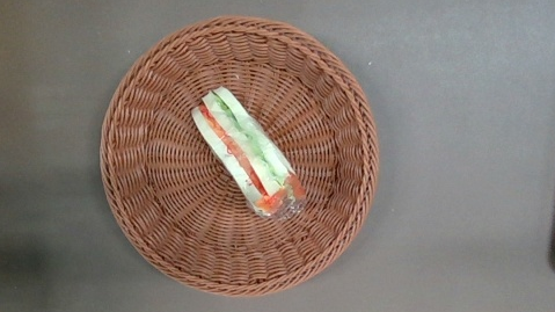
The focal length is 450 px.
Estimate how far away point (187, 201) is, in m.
0.527
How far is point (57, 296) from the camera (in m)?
0.583
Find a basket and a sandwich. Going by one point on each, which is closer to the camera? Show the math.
Basket: pixel (156, 230), depth ~ 52.1 cm
Sandwich: pixel (248, 154), depth ~ 42.3 cm
Compare the depths: 42.3 < 52.1
Closer to the camera: sandwich
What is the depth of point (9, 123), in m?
0.526
